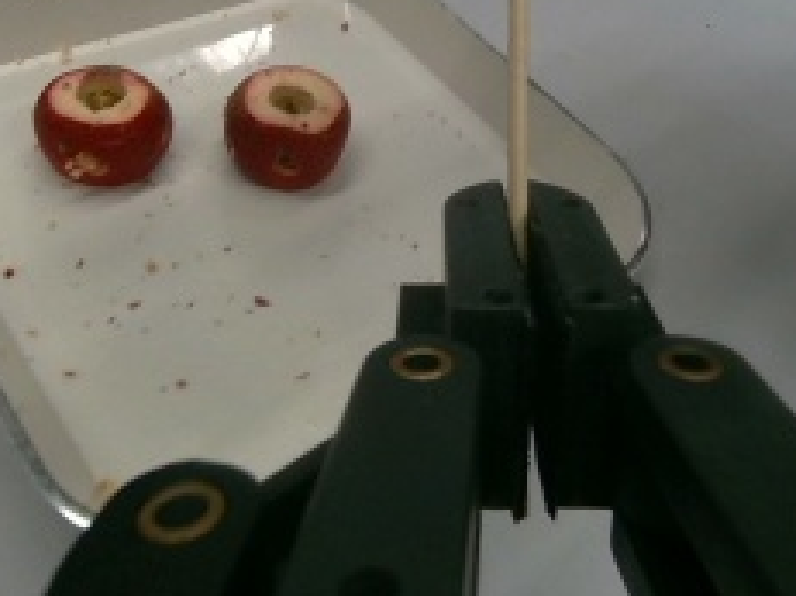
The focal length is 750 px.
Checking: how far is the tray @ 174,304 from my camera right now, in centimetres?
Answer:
16 cm
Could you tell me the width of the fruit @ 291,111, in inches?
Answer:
1 in
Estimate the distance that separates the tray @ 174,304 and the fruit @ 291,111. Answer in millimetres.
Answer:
58 mm
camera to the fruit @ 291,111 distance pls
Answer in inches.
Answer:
8 in
